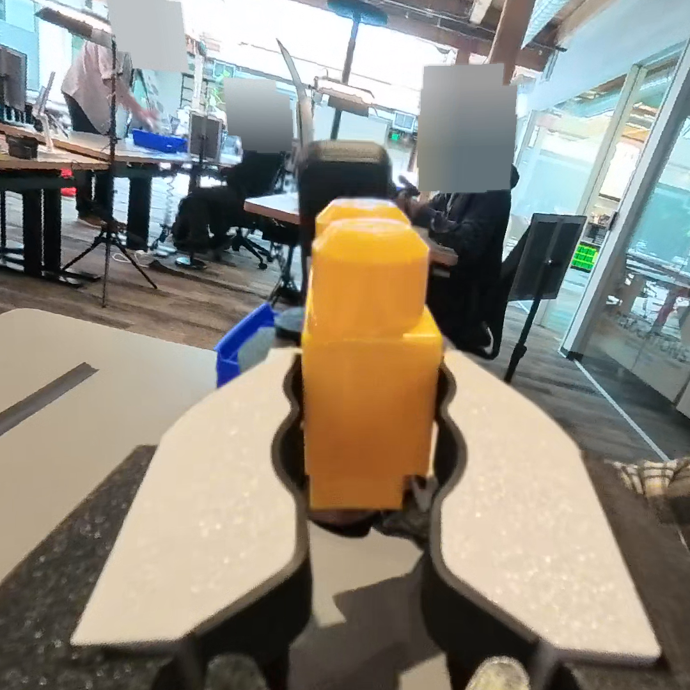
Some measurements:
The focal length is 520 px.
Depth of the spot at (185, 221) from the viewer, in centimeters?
Close to 462.9 cm.
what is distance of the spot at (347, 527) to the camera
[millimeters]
The depth is 231 mm.
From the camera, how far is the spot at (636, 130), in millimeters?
Around 4507 mm.
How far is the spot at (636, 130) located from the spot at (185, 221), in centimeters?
It's about 395.4 cm.
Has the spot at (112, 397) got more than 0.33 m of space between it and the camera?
yep
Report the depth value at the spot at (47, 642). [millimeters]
About 60 mm.
